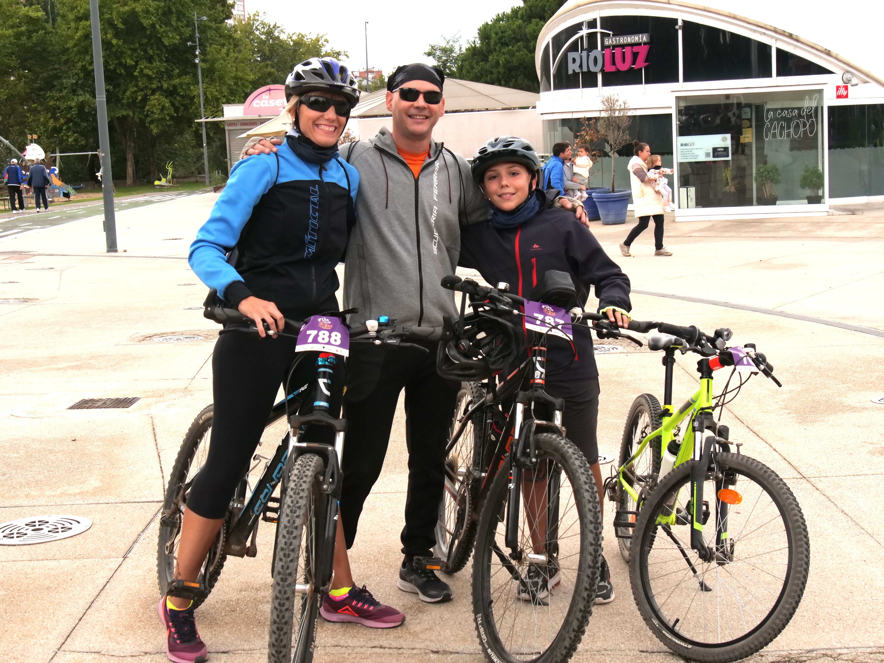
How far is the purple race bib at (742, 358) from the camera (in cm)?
303.3
